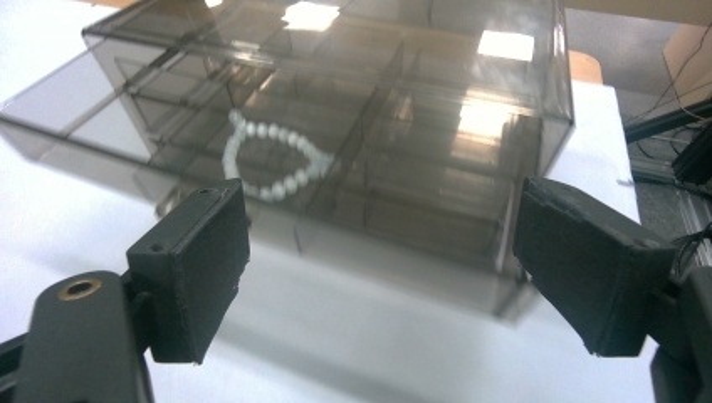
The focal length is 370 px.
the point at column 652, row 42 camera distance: 1.88m
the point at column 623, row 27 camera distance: 2.01m
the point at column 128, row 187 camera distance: 0.16m
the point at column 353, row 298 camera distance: 0.20m
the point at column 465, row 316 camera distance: 0.20m
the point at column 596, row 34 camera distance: 1.97m
